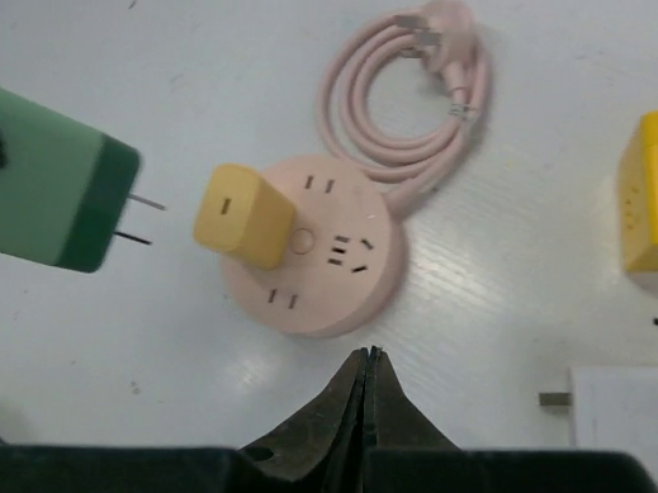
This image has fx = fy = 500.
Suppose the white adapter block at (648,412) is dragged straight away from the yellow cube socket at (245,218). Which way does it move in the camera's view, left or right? right
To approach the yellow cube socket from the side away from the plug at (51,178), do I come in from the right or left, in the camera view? right
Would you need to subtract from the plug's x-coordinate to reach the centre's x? no
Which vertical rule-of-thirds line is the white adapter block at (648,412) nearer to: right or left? right
